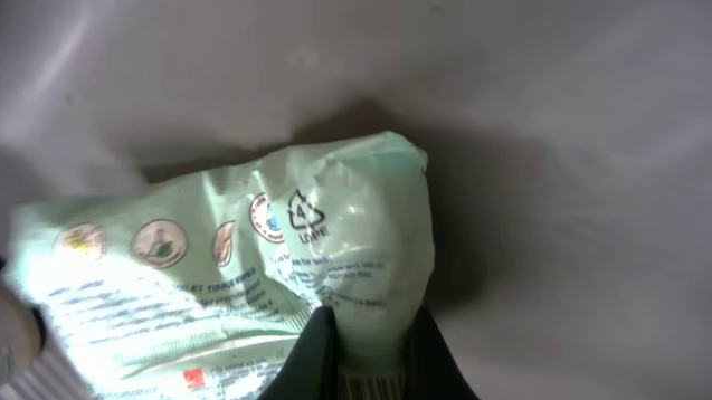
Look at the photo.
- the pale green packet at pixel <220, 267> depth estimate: 10 centimetres
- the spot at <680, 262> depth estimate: 9 centimetres
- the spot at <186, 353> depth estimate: 11 centimetres
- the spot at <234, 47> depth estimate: 10 centimetres
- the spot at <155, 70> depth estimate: 11 centimetres
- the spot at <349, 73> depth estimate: 9 centimetres
